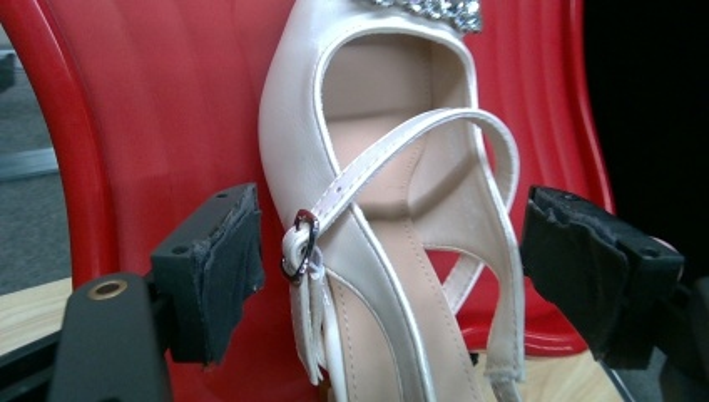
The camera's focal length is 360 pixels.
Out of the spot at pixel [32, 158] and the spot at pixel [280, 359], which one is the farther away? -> Between the spot at pixel [32, 158] and the spot at pixel [280, 359], the greater distance from the camera belongs to the spot at pixel [32, 158].
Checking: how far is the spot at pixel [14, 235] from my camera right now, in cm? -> In camera coordinates, the spot at pixel [14, 235] has a depth of 100.4 centimeters.
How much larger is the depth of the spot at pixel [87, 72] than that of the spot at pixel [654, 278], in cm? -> Along the optical axis, the spot at pixel [87, 72] lies beyond the spot at pixel [654, 278] by 5.4 centimeters.
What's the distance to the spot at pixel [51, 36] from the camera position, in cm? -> The camera sees the spot at pixel [51, 36] at a depth of 11.1 centimeters.
